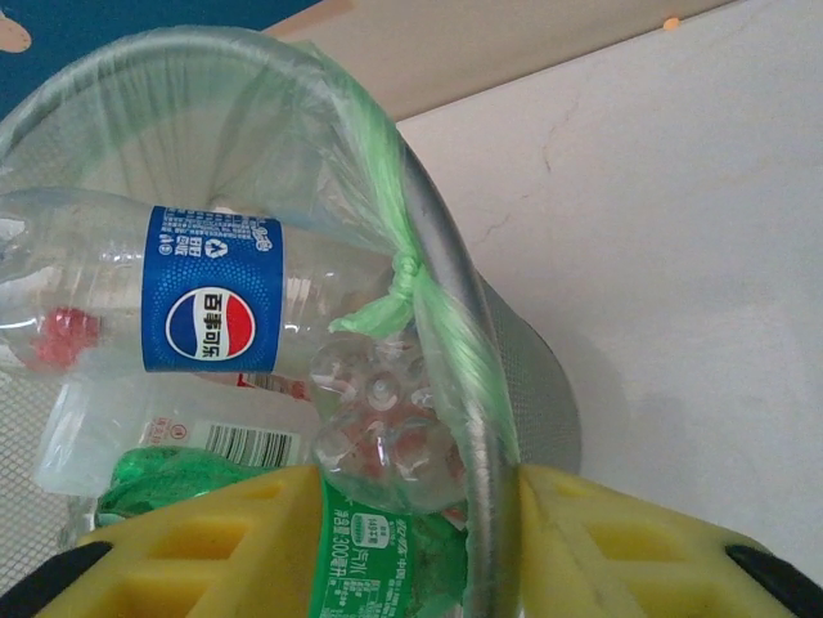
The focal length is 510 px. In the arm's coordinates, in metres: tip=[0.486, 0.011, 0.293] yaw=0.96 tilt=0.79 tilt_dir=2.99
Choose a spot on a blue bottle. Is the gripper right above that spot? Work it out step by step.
Blue bottle: at (212, 303)
Where the gripper would land: (582, 443)
Gap right in the image ~ -0.078 m
Gap up in the image ~ 0.048 m
Image right, in the arm's axes = (cos(yaw), sin(yaw)) = (cos(0.96), sin(0.96)) = (0.574, 0.819)
Image up, in the arm's axes = (-sin(yaw), cos(yaw)) = (-0.819, 0.574)
Move = gap right * image right + gap up * image up = -0.078 * (0.574, 0.819) + 0.048 * (-0.819, 0.574) = (-0.084, -0.036) m
Goal = tip + move = (0.486, 0.011) + (-0.084, -0.036) = (0.402, -0.025) m
Distance to move = sqrt((-0.084)**2 + (-0.036)**2) = 0.091 m
Lined up (within 0.02 m)? 0.091 >= 0.02, so no
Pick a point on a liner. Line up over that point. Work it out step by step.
Liner: at (323, 143)
Where the gripper would land: (582, 443)
Gap right in the image ~ -0.029 m
Gap up in the image ~ 0.081 m
Image right, in the arm's axes = (cos(yaw), sin(yaw)) = (cos(0.96), sin(0.96)) = (0.574, 0.819)
Image up, in the arm's axes = (-sin(yaw), cos(yaw)) = (-0.819, 0.574)
Move = gap right * image right + gap up * image up = -0.029 * (0.574, 0.819) + 0.081 * (-0.819, 0.574) = (-0.083, 0.023) m
Goal = tip + move = (0.486, 0.011) + (-0.083, 0.023) = (0.403, 0.034) m
Distance to move = sqrt((-0.083)**2 + 0.023**2) = 0.086 m
Already lined up (within 0.02 m)? 0.086 >= 0.02, so no
